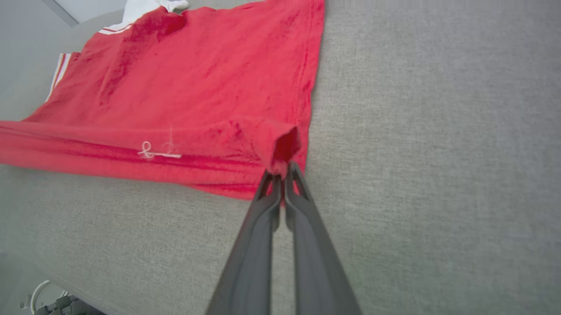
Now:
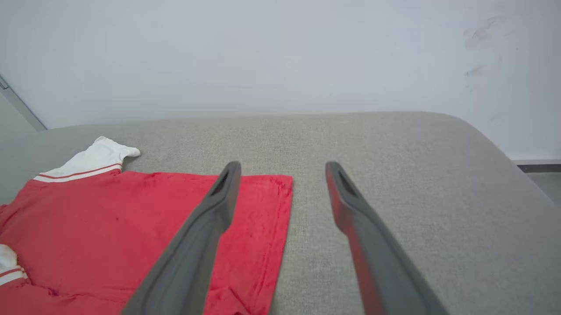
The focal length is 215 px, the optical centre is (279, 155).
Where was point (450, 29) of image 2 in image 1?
out of view
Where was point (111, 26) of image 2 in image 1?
out of view
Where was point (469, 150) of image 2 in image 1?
out of view
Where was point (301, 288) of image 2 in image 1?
[340, 144]
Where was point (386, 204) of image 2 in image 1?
[472, 54]
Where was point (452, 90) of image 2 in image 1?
out of view
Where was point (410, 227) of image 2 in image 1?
[504, 81]
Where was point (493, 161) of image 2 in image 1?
out of view
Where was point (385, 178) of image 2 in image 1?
[474, 22]
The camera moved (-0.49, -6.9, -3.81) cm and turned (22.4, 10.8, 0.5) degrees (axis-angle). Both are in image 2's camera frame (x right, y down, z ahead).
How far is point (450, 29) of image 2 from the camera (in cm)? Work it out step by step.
Match in image 1: out of view, so can't triangulate
Depth by eye ≈ 47.0 cm
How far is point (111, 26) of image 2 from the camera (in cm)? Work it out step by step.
Match in image 1: out of view, so can't triangulate
Depth by eye ≈ 53.2 cm
